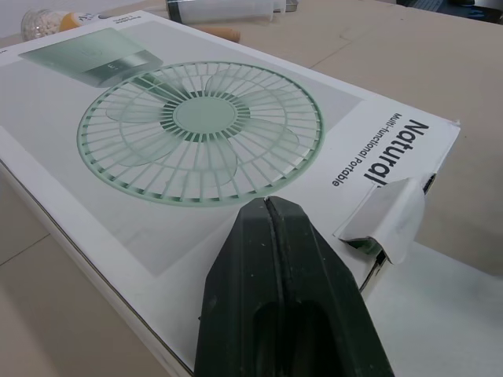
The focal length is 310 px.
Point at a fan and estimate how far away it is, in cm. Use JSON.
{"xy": [212, 133], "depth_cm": 14.4}
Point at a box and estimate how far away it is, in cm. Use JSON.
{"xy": [145, 125], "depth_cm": 14.7}
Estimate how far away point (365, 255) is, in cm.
10.0
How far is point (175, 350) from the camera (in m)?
0.079
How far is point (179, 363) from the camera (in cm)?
7.7
